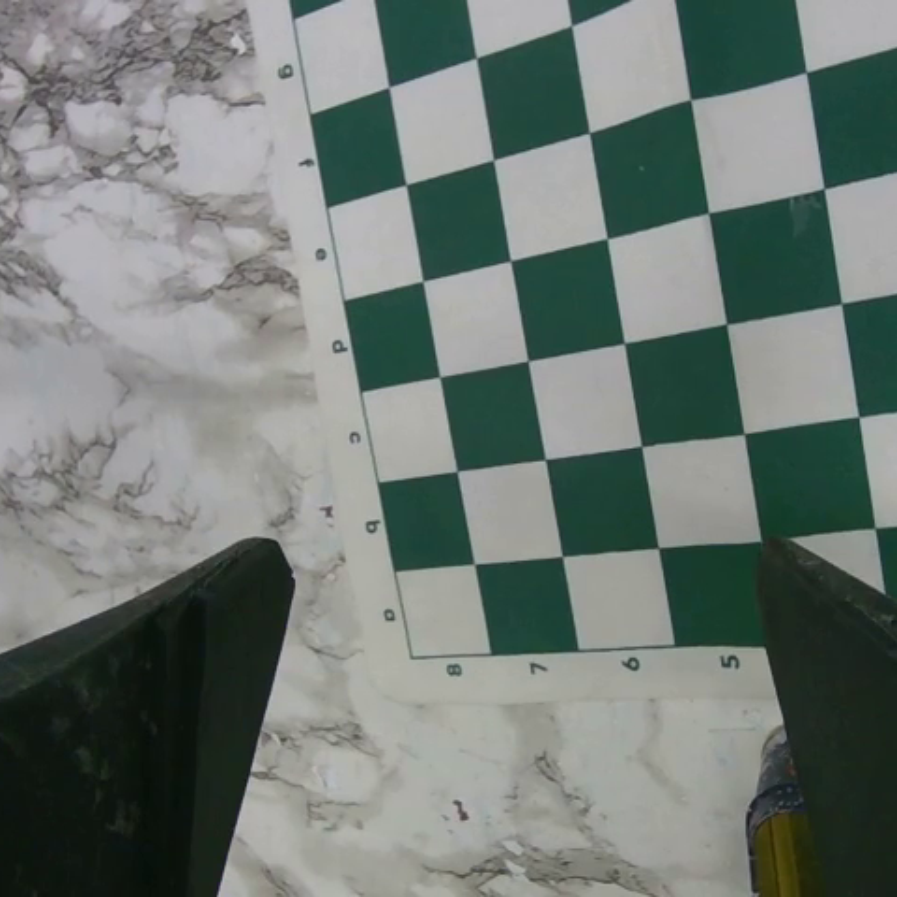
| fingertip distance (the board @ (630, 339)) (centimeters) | 15.4 |
